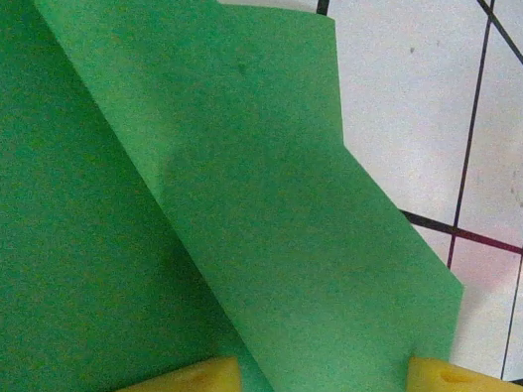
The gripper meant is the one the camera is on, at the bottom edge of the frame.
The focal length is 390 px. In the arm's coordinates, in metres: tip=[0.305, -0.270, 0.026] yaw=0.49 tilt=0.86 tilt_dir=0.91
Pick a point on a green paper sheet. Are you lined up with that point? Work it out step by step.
Green paper sheet: at (216, 96)
Spot straight below the gripper: (300, 365)
Gap right in the picture ≈ -0.017 m
Gap up in the picture ≈ 0.064 m
Picture right, in the arm's axes = (cos(yaw), sin(yaw)) = (cos(0.49), sin(0.49)) = (0.882, 0.471)
Picture up, in the arm's axes = (-sin(yaw), cos(yaw)) = (-0.471, 0.882)
Move = gap right × picture right + gap up × picture up = -0.017 × (0.882, 0.471) + 0.064 × (-0.471, 0.882) = (-0.045, 0.048) m
Target = tip + move = (0.305, -0.270) + (-0.045, 0.048) = (0.260, -0.222) m
Distance to move = √((-0.045)² + 0.048²) = 0.066 m
Lined up (within 0.02 m)? 0.066 ≥ 0.02, so no
